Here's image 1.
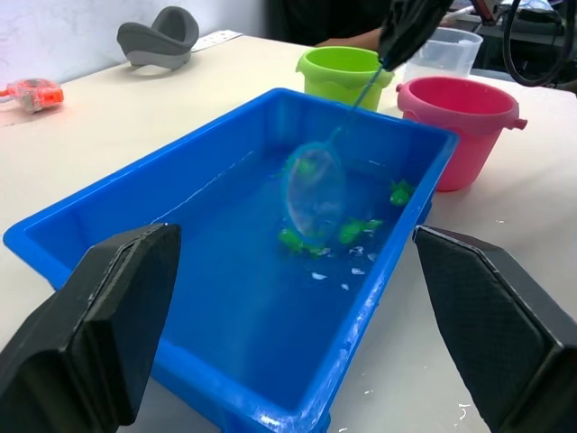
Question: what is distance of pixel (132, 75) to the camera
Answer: approximately 0.625 m

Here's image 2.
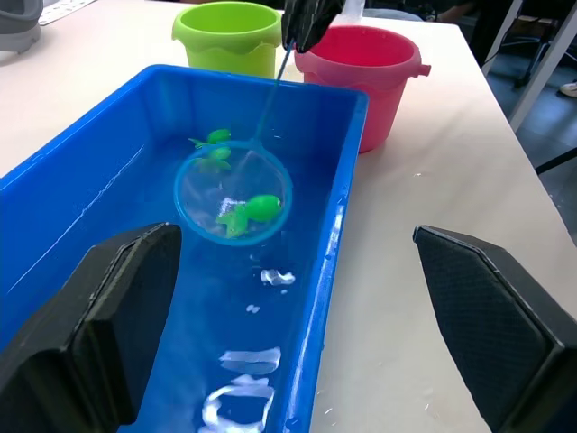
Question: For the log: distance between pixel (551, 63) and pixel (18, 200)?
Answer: approximately 1.332 m

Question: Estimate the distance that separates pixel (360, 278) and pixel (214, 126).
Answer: approximately 0.180 m

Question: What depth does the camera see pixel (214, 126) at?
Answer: approximately 0.305 m

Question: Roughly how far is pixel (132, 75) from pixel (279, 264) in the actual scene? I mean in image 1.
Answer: approximately 0.543 m

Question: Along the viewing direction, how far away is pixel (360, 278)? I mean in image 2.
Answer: approximately 0.217 m

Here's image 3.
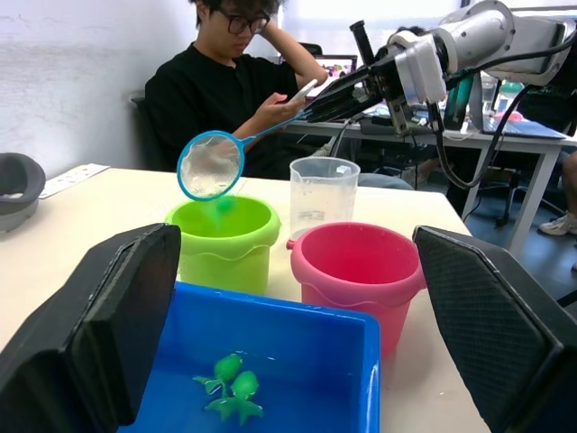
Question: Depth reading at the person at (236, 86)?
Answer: approximately 0.992 m

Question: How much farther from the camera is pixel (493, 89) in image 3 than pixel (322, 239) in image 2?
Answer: 1.218 m

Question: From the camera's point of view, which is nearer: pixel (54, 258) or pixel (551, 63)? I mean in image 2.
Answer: pixel (54, 258)

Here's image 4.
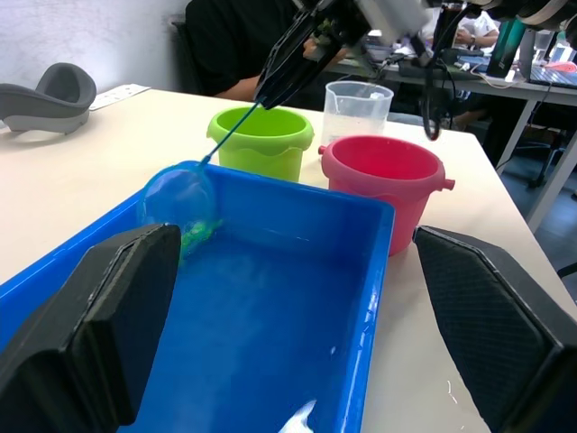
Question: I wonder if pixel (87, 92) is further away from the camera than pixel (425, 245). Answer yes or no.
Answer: yes

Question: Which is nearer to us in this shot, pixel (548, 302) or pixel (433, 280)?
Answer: pixel (548, 302)

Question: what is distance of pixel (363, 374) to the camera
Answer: approximately 0.140 m

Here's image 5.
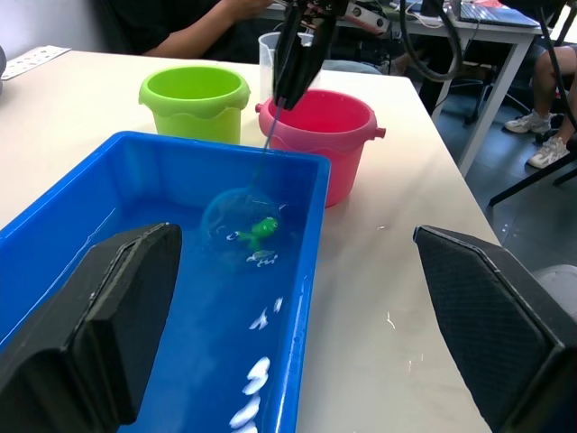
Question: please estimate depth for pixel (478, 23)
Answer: approximately 1.077 m

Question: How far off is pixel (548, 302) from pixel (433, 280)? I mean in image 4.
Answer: approximately 0.029 m

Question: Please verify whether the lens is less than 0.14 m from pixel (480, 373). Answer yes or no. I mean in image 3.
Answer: yes

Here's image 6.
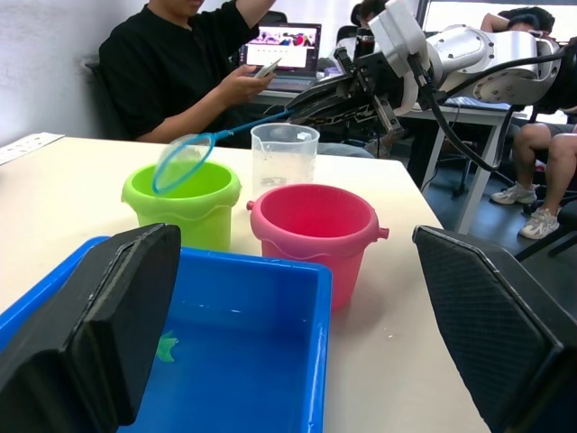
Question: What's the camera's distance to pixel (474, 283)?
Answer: approximately 0.072 m

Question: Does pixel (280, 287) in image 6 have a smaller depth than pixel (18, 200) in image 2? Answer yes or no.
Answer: no

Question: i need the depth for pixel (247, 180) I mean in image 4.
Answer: approximately 0.289 m

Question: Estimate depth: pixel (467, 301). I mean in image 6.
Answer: approximately 0.074 m

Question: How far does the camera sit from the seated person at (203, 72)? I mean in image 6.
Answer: approximately 0.952 m

